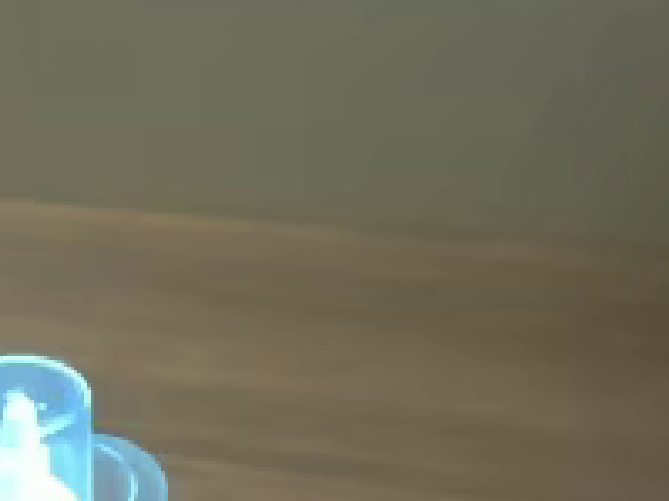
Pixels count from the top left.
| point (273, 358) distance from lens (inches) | 19.9 |
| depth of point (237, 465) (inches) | 16.9 |
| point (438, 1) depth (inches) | 23.0 |
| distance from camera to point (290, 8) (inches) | 23.1 |
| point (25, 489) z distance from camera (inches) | 8.9 |
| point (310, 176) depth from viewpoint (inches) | 24.8 |
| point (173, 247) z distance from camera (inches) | 23.5 |
